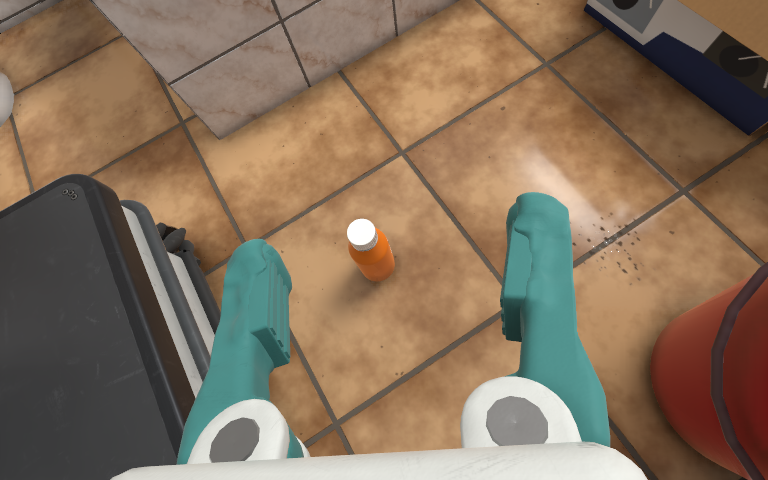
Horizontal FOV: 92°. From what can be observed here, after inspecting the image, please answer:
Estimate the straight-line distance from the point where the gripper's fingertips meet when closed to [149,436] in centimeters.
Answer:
34.2

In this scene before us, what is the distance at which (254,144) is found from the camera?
2.361 ft

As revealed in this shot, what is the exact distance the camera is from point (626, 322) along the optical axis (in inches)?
21.23

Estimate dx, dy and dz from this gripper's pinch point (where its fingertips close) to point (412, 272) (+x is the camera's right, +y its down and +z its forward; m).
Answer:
(0.044, 0.052, 0.478)

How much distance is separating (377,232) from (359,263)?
4.9 centimetres

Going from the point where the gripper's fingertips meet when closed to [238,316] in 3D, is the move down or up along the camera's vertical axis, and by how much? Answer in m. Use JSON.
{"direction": "down", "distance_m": 0.019}

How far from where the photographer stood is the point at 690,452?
0.480 meters

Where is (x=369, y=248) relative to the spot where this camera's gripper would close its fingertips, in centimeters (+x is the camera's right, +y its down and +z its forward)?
(-2.1, 1.0, 35.1)

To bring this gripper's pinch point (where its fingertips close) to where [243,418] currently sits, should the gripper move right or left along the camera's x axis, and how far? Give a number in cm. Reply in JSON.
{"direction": "left", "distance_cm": 2.9}

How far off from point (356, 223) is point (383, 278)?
0.152 meters

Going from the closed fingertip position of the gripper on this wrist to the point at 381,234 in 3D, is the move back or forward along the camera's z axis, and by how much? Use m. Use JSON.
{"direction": "forward", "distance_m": 0.382}

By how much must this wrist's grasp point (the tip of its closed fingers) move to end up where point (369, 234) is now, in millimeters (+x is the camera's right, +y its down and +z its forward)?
(-20, -8, 336)

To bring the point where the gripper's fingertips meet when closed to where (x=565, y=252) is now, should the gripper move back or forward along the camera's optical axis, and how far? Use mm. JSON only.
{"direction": "back", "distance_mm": 32}

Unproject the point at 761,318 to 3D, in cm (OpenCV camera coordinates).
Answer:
(33.2, 6.9, 32.7)

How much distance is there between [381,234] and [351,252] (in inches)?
1.87

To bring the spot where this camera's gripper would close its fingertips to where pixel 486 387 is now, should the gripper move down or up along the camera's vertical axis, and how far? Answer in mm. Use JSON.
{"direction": "down", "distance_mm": 25}

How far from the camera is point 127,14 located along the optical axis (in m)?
0.486

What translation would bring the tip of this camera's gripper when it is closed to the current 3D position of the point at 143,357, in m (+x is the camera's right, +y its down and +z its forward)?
(-0.232, 0.111, 0.232)

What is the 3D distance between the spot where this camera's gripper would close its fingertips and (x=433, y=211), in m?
0.516

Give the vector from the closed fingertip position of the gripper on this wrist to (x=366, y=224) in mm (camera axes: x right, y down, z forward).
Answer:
(-24, -20, 341)
